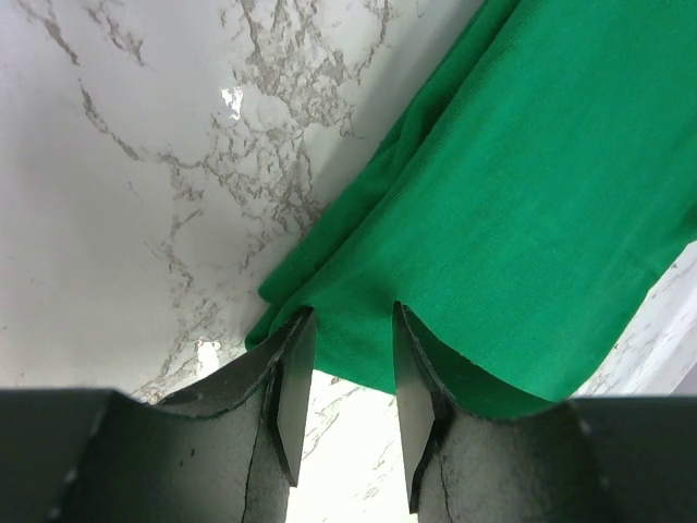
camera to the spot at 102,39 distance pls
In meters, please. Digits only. 0.085
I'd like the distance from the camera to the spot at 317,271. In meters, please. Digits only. 0.137
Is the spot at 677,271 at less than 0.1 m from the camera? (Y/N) N.
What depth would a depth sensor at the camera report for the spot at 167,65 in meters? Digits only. 0.093
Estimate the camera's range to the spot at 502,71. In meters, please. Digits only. 0.123
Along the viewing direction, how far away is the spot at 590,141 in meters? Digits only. 0.162
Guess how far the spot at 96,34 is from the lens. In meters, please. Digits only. 0.084
